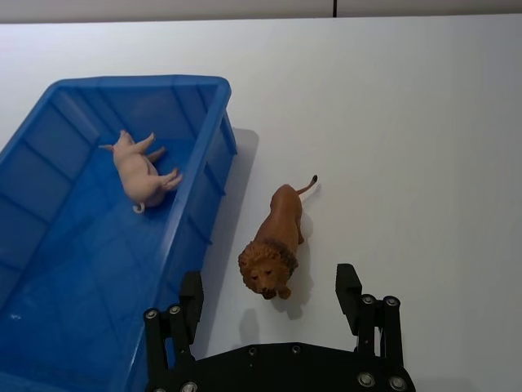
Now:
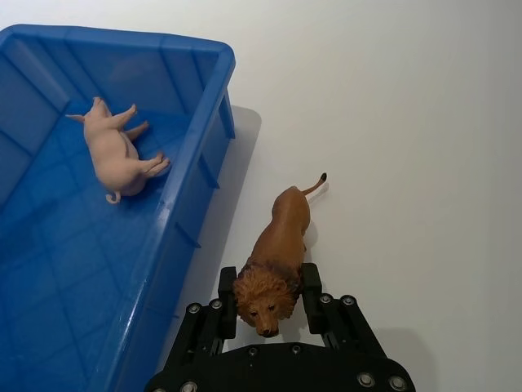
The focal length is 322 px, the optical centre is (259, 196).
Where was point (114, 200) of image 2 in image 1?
[139, 210]
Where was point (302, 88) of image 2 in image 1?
[292, 109]
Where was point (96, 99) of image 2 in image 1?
[122, 132]
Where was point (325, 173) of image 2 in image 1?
[315, 175]
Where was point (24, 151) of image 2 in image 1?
[67, 178]
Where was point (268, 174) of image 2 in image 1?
[266, 181]
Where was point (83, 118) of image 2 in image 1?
[113, 147]
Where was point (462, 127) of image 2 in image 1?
[432, 128]
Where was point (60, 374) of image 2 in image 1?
[102, 352]
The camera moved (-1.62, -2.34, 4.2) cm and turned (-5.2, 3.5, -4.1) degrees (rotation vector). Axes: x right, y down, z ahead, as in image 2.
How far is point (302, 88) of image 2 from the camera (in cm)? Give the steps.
Same point in image 1: (292, 109)
Lens distortion: small
With the camera's turn undone = (292, 109) rotated by (5.2, -3.5, 4.1) degrees = (280, 79)
Shift in x = 280 - 302 = -22 px
Pixels from centre = 280 - 259 = 21 px
Depth = (focal length * move right - pixels from centre * move ahead) / shift = (322 * (-1.62) - 21 * 4.2) / (-22) = (-521.64 - 88.2) / (-22) = -609.84 / (-22) = 27.7 cm
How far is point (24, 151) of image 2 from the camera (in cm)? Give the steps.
Same point in image 1: (67, 178)
Lens distortion: small
With the camera's turn undone = (67, 178) rotated by (5.2, -3.5, 4.1) degrees = (40, 132)
Shift in y = 132 - 151 = -19 px
Pixels from centre = 132 - 196 = -64 px
Depth = (focal length * move down - pixels from centre * move ahead) / shift = (322 * (-2.34) - (-64) * 4.2) / (-19) = (-753.48 - (-268.8)) / (-19) = -484.68 / (-19) = 25.5 cm
